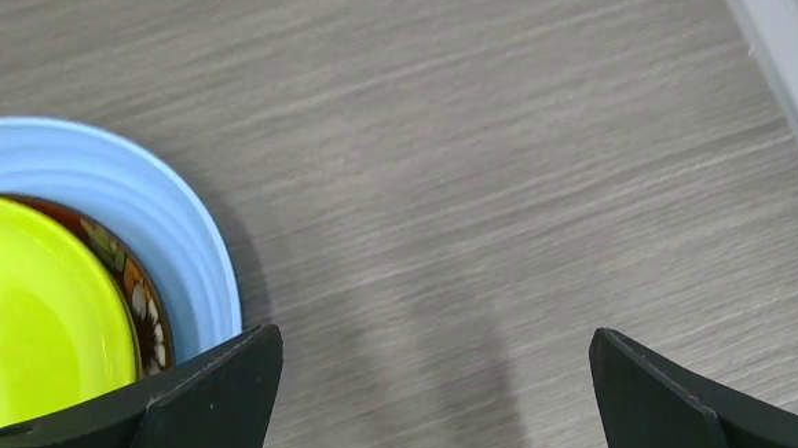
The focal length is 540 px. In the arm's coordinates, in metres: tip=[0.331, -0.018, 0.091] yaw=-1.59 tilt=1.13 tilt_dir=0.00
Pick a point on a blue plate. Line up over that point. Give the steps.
Blue plate: pixel (74, 164)
Where the gripper would land: (439, 368)
Error right in the picture ≈ -0.149 m
Error up in the picture ≈ 0.079 m
Picture right, in the arm's axes = (cos(yaw), sin(yaw)) = (cos(-1.59), sin(-1.59)) = (-0.019, -1.000)
Picture up, in the arm's axes = (-sin(yaw), cos(yaw)) = (1.000, -0.019)
Move = error right · picture right + error up · picture up = -0.149 · (-0.019, -1.000) + 0.079 · (1.000, -0.019) = (0.082, 0.147) m
Target = tip + move = (0.331, -0.018) + (0.082, 0.147) = (0.413, 0.129) m
Length of the move = √(0.082² + 0.147²) = 0.168 m
Lined up already (within 0.02 m)? 0.168 ≥ 0.02, so no
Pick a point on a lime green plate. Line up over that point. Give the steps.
Lime green plate: pixel (65, 327)
Where the gripper would land: (439, 368)
Error right in the picture ≈ -0.136 m
Error up in the picture ≈ 0.010 m
Picture right, in the arm's axes = (cos(yaw), sin(yaw)) = (cos(-1.59), sin(-1.59)) = (-0.019, -1.000)
Picture up, in the arm's axes = (-sin(yaw), cos(yaw)) = (1.000, -0.019)
Move = error right · picture right + error up · picture up = -0.136 · (-0.019, -1.000) + 0.010 · (1.000, -0.019) = (0.013, 0.136) m
Target = tip + move = (0.331, -0.018) + (0.013, 0.136) = (0.344, 0.118) m
Length of the move = √(0.013² + 0.136²) = 0.137 m
Lined up already (within 0.02 m)? 0.137 ≥ 0.02, so no
